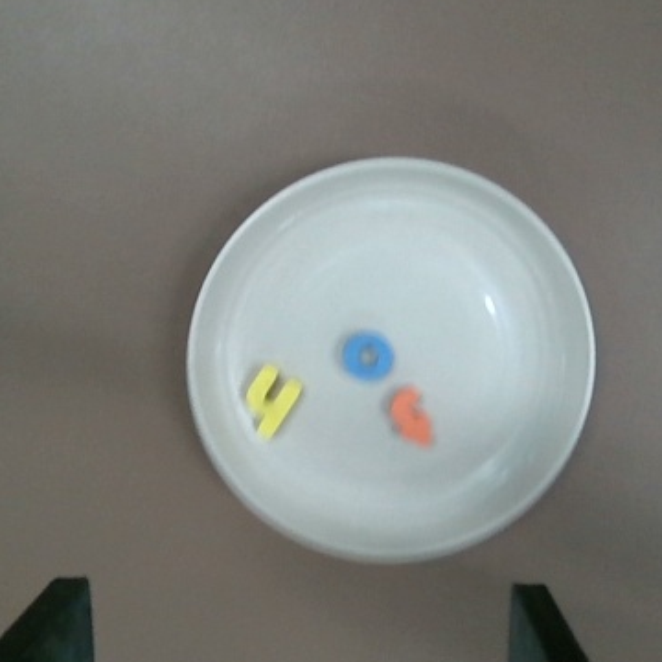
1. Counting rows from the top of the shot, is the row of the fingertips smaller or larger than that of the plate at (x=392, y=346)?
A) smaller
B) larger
B
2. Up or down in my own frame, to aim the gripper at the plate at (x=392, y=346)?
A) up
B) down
A
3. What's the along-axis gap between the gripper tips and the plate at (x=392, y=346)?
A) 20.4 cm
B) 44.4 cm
A
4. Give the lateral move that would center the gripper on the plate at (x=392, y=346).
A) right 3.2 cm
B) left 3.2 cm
A
